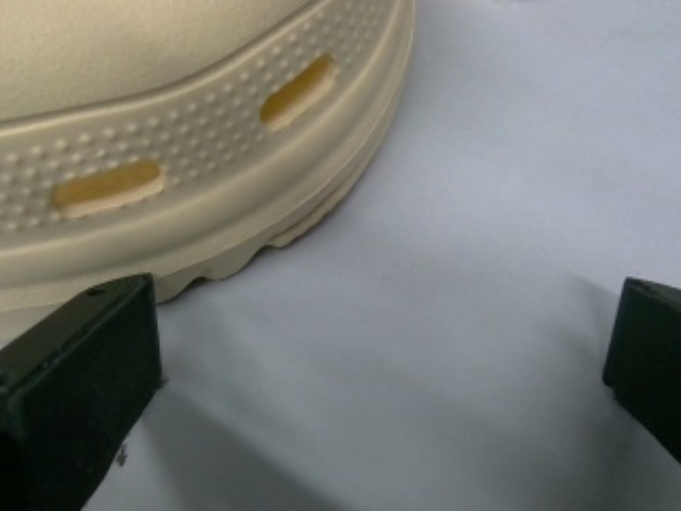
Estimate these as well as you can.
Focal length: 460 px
How much farther from the viewer is the point at column 639, row 135 than the point at column 562, row 488 (centimeters)? Just the number.

3.7

What distance is the point at column 239, row 431 from the camera at (centimeters)? Just the number.

9.5

I want to know how far the point at column 126, row 184 is from the camera. Give it in centimeters. Just the number.

7.9

How far is the point at column 558, row 354 located from the point at column 435, row 382 (centimeters)? Just the number.

2.8

